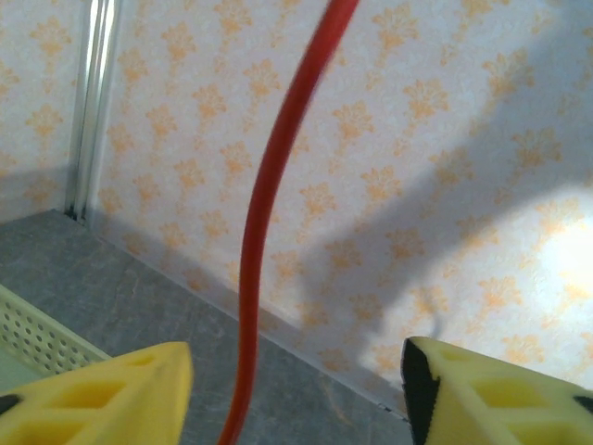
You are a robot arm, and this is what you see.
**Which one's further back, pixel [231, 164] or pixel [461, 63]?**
pixel [231, 164]

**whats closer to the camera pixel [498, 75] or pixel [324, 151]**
pixel [498, 75]

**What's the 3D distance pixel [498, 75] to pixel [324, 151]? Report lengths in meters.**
0.228 meters

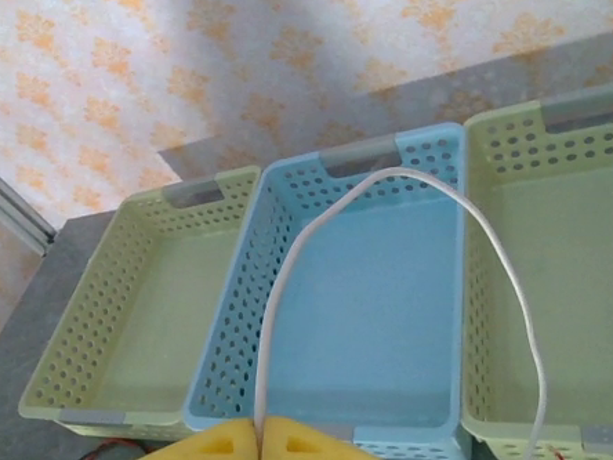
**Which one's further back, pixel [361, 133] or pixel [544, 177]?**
pixel [361, 133]

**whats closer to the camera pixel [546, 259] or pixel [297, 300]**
pixel [546, 259]

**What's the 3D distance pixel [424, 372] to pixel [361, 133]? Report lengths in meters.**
0.301 meters

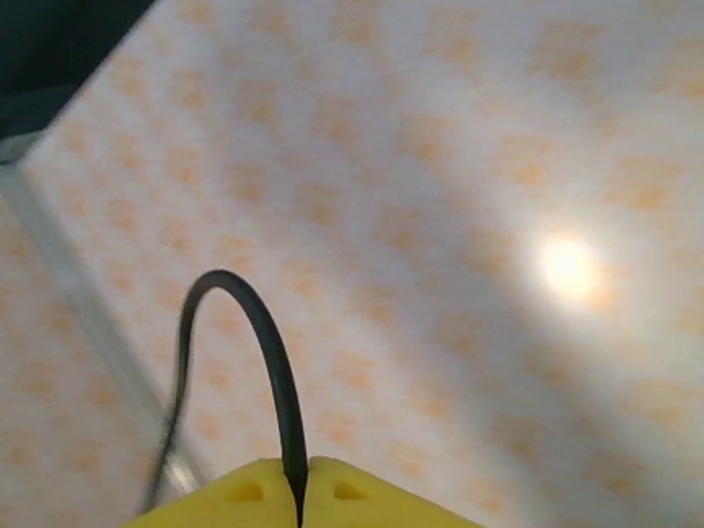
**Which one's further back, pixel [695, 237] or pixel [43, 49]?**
pixel [43, 49]

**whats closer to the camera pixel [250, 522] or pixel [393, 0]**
pixel [250, 522]

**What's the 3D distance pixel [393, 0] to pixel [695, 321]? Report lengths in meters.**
0.372 meters

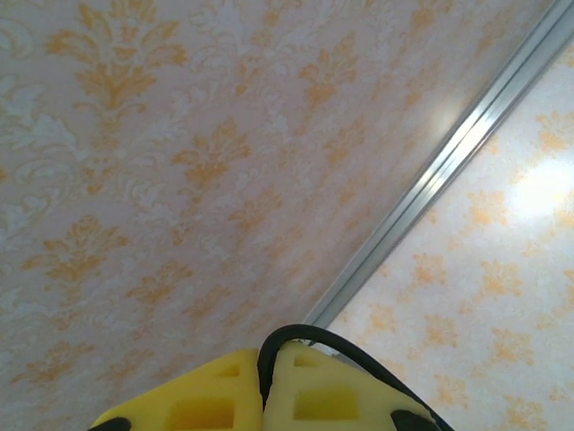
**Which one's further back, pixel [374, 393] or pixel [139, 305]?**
pixel [139, 305]

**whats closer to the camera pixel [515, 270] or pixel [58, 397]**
pixel [58, 397]

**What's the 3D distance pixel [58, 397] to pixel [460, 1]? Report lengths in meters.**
0.450 meters

